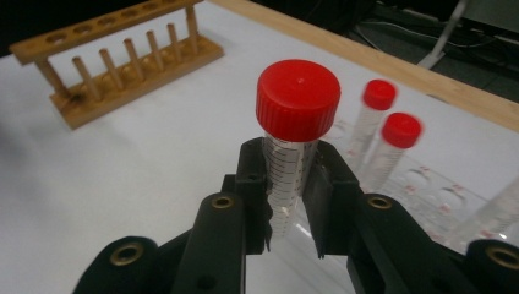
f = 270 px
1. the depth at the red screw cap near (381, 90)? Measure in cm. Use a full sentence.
The distance from the camera to the red screw cap near (381, 90) is 17.2 cm.
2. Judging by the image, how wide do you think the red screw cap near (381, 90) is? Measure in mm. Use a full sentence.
A gripper closing on the red screw cap near (381, 90) needs an opening of about 19 mm.
